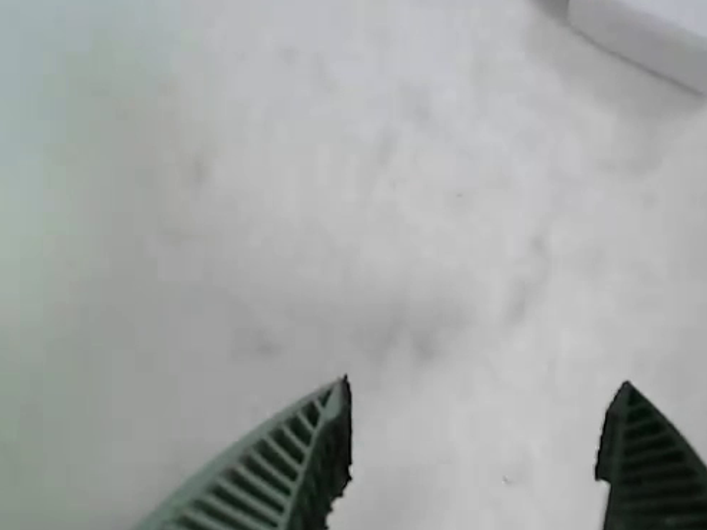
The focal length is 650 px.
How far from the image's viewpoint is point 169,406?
0.542 ft

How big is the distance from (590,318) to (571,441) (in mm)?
29

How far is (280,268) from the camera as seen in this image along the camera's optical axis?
6.52 inches

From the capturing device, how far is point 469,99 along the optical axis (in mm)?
164

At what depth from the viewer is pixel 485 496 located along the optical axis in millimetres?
153

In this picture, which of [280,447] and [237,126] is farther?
[237,126]

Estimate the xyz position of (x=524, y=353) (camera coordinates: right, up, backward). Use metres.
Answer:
(0.041, -0.021, -0.155)

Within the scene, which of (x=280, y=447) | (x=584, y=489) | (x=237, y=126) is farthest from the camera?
(x=237, y=126)

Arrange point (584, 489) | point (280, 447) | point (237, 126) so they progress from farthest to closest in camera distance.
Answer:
point (237, 126) > point (584, 489) > point (280, 447)

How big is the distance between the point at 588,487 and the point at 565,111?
90 mm

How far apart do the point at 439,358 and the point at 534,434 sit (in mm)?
28

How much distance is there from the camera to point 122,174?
174 mm

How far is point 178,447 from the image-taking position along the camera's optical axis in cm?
16.3

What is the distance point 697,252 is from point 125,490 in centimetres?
15.0

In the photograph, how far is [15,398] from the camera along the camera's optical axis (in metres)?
0.171

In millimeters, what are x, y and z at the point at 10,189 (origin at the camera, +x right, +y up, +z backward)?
(-91, 20, -178)

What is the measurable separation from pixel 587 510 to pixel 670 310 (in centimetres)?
5.1

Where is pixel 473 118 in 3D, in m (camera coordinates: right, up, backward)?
(0.030, 0.037, -0.163)

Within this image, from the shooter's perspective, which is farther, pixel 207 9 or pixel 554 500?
pixel 207 9

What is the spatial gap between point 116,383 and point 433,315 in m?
0.082

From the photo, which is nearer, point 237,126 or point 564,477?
point 564,477

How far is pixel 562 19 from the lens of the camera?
0.535 ft

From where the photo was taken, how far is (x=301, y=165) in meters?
0.168
